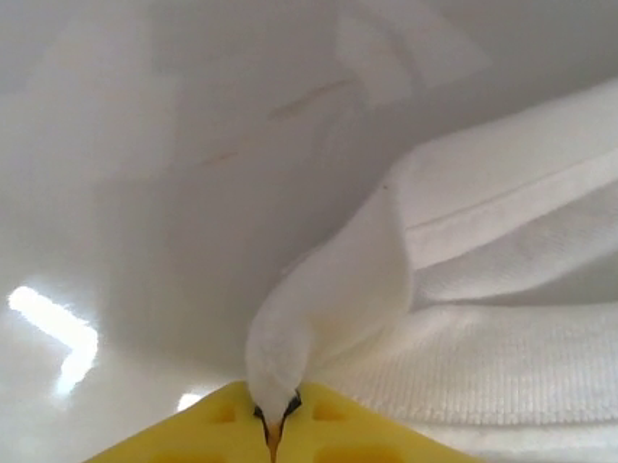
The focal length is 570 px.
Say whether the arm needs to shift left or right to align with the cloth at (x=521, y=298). Right.
